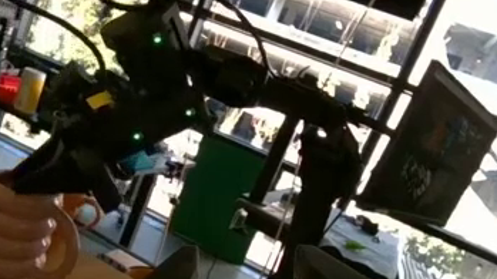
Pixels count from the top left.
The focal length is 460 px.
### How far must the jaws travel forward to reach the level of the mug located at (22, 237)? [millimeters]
355 millimeters

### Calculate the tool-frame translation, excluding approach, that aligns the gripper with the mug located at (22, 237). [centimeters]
20.8 centimeters to the left, 17.1 centimeters down

